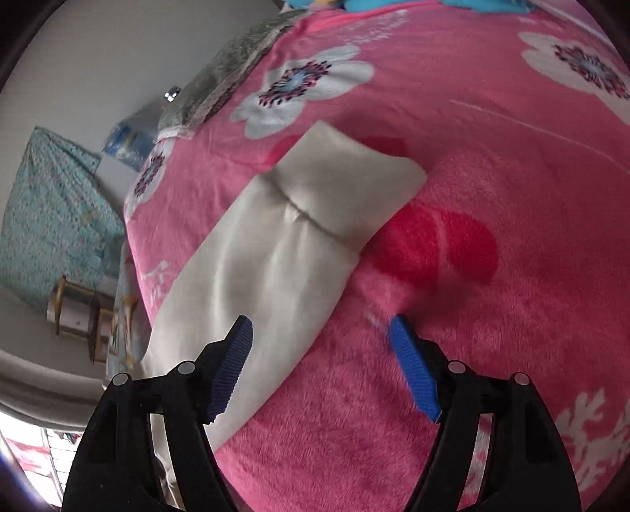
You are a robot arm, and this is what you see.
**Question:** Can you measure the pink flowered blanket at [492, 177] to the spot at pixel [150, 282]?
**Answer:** The distance is about 42.5 centimeters.

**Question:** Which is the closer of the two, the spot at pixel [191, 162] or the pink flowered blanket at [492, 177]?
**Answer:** The pink flowered blanket at [492, 177] is the nearer one.

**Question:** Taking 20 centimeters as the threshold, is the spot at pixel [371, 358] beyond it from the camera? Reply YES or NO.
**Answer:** NO

